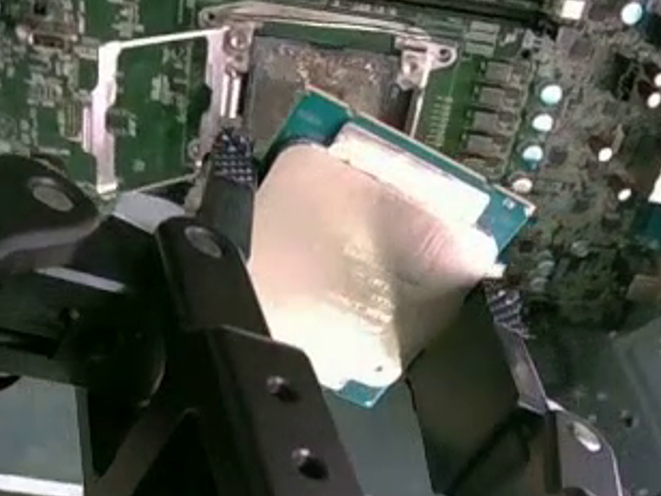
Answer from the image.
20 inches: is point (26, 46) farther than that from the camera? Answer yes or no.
no
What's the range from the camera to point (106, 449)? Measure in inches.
4 inches
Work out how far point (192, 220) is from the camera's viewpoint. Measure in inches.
5 inches
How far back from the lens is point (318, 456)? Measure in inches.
3 inches
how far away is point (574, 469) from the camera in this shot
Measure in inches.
4 inches
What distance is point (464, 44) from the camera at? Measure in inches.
14 inches
